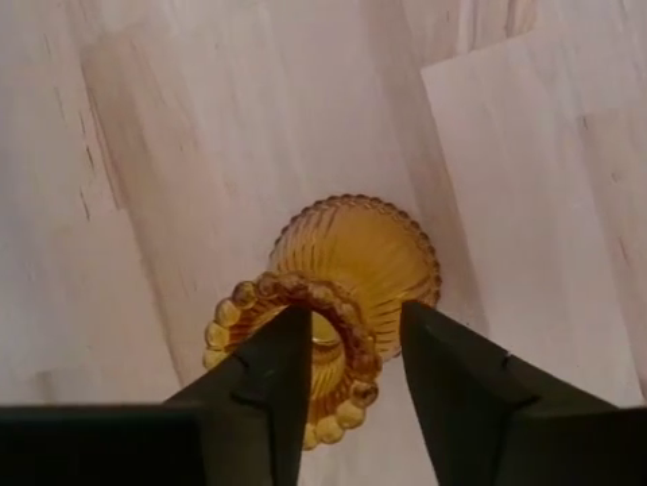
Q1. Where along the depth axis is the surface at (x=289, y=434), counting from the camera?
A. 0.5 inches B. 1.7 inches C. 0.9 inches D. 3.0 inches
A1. D. 3.0 inches

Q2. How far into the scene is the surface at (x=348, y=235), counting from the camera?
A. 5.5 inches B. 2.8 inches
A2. A. 5.5 inches

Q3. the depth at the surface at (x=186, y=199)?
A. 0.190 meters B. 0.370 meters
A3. A. 0.190 meters

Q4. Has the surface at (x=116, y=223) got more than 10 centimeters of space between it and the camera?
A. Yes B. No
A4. A. Yes

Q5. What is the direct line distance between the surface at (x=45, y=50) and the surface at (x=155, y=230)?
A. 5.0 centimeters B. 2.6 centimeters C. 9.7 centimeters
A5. C. 9.7 centimeters

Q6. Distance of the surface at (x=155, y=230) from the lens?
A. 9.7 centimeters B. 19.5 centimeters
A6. B. 19.5 centimeters

